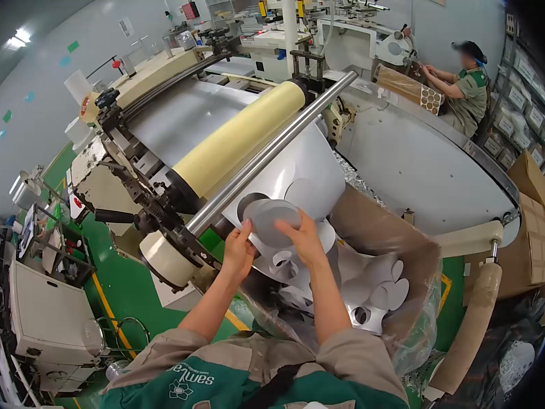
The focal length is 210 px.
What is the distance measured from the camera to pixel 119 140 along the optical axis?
33.9 cm

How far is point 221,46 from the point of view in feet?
1.635

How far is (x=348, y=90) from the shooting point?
1.906 ft

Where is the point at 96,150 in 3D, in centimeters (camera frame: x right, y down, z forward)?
(-49.0, -15.7, 42.3)

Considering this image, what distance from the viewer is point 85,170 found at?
0.384m

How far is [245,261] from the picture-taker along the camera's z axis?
1.289 ft

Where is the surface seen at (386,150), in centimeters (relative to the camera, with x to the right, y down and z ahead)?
(40.0, -18.6, 64.1)

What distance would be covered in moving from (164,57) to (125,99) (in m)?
0.372

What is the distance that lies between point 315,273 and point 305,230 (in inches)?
3.35

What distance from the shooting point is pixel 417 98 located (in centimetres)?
115.8

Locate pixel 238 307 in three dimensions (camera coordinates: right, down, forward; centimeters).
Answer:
(-20.3, 65.2, 120.7)

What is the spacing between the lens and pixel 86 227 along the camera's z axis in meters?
1.838

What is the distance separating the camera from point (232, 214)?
42.1cm

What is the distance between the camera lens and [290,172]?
49.2 cm

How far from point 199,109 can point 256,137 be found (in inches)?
12.09
